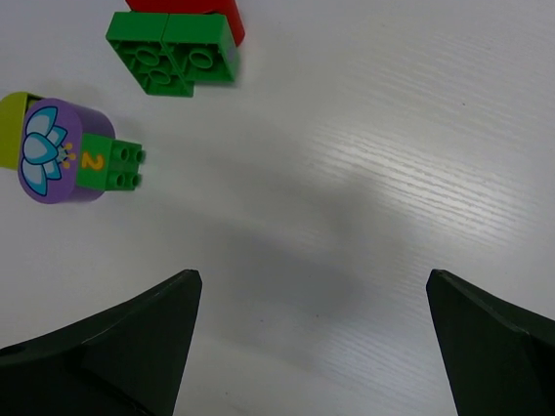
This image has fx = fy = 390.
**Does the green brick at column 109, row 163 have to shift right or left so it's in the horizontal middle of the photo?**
right

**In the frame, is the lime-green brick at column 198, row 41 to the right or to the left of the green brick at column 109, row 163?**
right

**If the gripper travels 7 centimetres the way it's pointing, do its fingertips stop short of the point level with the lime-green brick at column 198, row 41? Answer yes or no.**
yes

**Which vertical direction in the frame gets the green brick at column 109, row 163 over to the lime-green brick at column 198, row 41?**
up

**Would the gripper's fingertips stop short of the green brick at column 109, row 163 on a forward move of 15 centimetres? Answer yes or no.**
no

